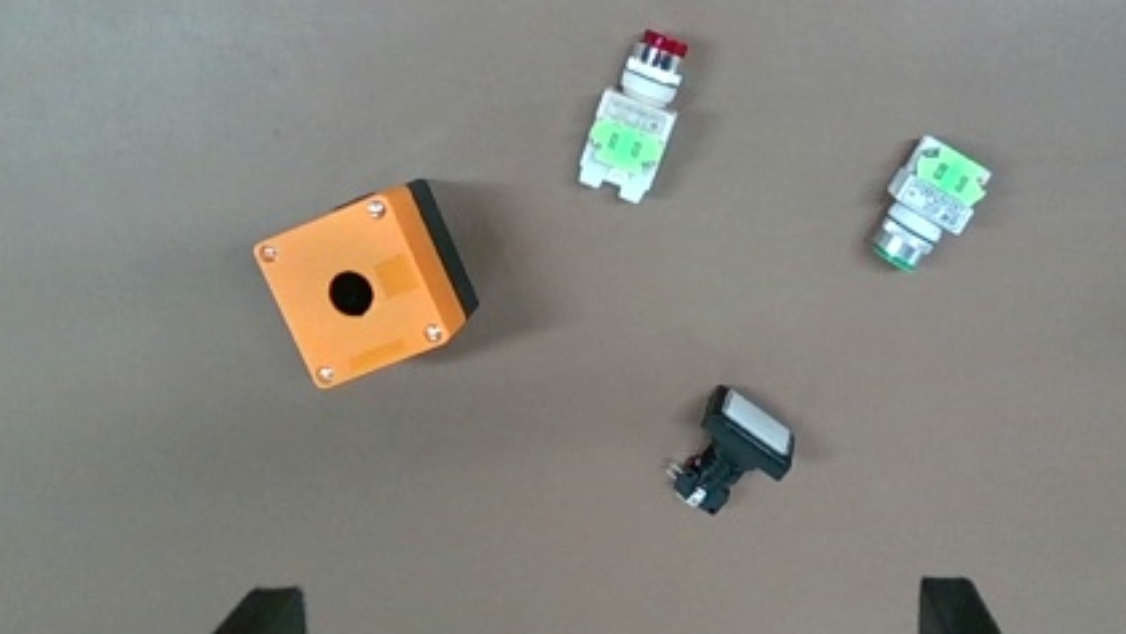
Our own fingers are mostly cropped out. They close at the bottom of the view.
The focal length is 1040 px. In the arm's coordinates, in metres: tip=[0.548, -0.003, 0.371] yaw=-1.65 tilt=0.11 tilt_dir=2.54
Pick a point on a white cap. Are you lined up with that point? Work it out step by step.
White cap: at (736, 448)
Going straight down, the gripper lands at: (704, 204)
Error right in the picture: about 0.017 m
Error up in the picture: about -0.120 m
Picture right, in the arm's axes = (cos(yaw), sin(yaw)) = (cos(-1.65), sin(-1.65)) = (-0.079, -0.997)
Picture up, in the arm's axes = (-sin(yaw), cos(yaw)) = (0.997, -0.079)
Move = error right * picture right + error up * picture up = 0.017 * (-0.079, -0.997) + (-0.120) * (0.997, -0.079) = (-0.121, -0.007) m
Target = tip + move = (0.548, -0.003) + (-0.121, -0.007) = (0.427, -0.010) m
Distance to move = sqrt((-0.121)^2 + (-0.007)^2) = 0.121 m
Lined up (within 0.02 m)? 0.121 >= 0.02, so no
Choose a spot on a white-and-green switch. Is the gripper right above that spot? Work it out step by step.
White-and-green switch: at (924, 201)
Going straight down, the gripper lands at: (704, 204)
Error right in the picture: about 0.109 m
Error up in the picture: about 0.005 m
Picture right, in the arm's axes = (cos(yaw), sin(yaw)) = (cos(-1.65), sin(-1.65)) = (-0.079, -0.997)
Picture up, in the arm's axes = (-sin(yaw), cos(yaw)) = (0.997, -0.079)
Move = error right * picture right + error up * picture up = 0.109 * (-0.079, -0.997) + 0.005 * (0.997, -0.079) = (-0.004, -0.109) m
Target = tip + move = (0.548, -0.003) + (-0.004, -0.109) = (0.544, -0.112) m
Distance to move = sqrt((-0.004)^2 + (-0.109)^2) = 0.109 m
Lined up (within 0.02 m)? 0.109 >= 0.02, so no
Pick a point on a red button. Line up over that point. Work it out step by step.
Red button: at (637, 121)
Going straight down, the gripper lands at: (704, 204)
Error right in the picture: about -0.030 m
Error up in the picture: about 0.046 m
Picture right, in the arm's axes = (cos(yaw), sin(yaw)) = (cos(-1.65), sin(-1.65)) = (-0.079, -0.997)
Picture up, in the arm's axes = (-sin(yaw), cos(yaw)) = (0.997, -0.079)
Move = error right * picture right + error up * picture up = -0.030 * (-0.079, -0.997) + 0.046 * (0.997, -0.079) = (0.048, 0.026) m
Target = tip + move = (0.548, -0.003) + (0.048, 0.026) = (0.596, 0.023) m
Distance to move = sqrt(0.048^2 + 0.026^2) = 0.055 m
Lined up already (within 0.02 m)? 0.055 >= 0.02, so no
